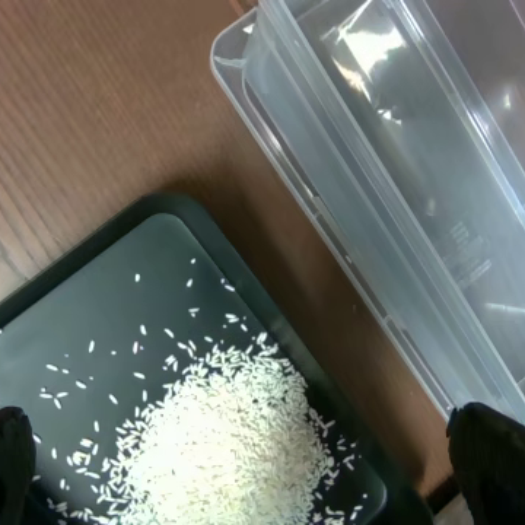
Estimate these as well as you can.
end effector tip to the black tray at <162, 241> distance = 19.3cm.
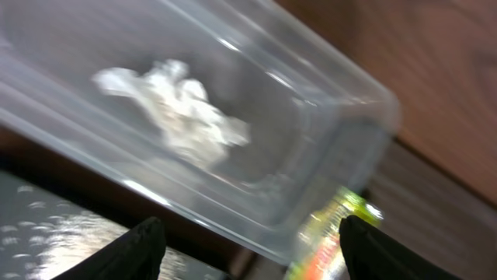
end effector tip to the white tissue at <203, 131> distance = 16.0cm.
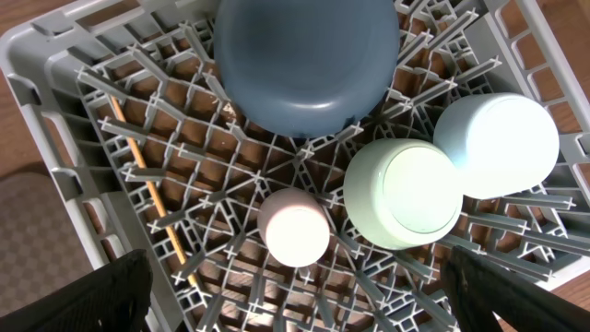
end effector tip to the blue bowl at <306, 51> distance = 23.3cm.
